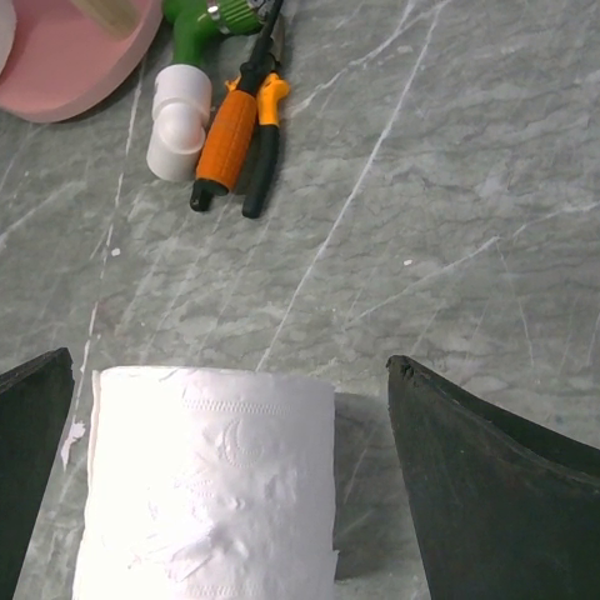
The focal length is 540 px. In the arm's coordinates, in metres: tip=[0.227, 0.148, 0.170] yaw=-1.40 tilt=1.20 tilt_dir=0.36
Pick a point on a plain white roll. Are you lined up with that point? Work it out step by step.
Plain white roll: pixel (211, 440)
Going straight down, the gripper lands at: (369, 409)
Offset right in the picture: about -0.037 m
Offset up in the picture: about -0.018 m
Picture right, in the arm's axes = (cos(yaw), sin(yaw)) = (cos(-1.40), sin(-1.40)) = (0.170, -0.985)
Picture up, in the arm's axes = (-sin(yaw), cos(yaw)) = (0.985, 0.170)
Move = offset right * picture right + offset up * picture up = -0.037 * (0.170, -0.985) + (-0.018) * (0.985, 0.170) = (-0.024, 0.033) m
Target = tip + move = (0.227, 0.148) + (-0.024, 0.033) = (0.203, 0.181) m
Distance to move = sqrt((-0.024)^2 + 0.033^2) = 0.041 m
Lined up (within 0.02 m)? 0.041 >= 0.02, so no
